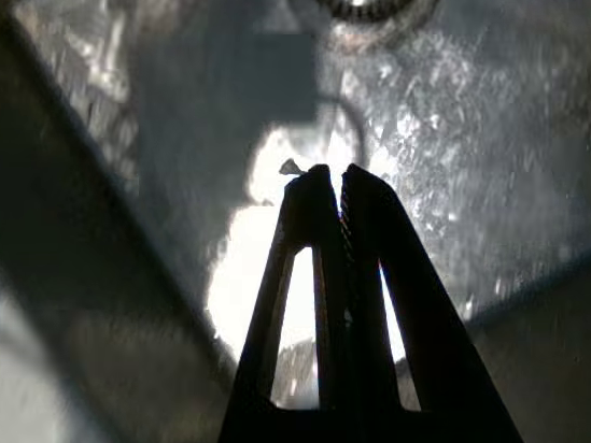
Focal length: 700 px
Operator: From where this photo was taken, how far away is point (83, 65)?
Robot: Its depth is about 51.1 cm.
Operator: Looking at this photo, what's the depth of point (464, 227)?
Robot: The depth is 52.1 cm.
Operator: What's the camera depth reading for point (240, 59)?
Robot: 52.2 cm, roughly.
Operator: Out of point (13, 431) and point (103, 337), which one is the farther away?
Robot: Probably point (103, 337).
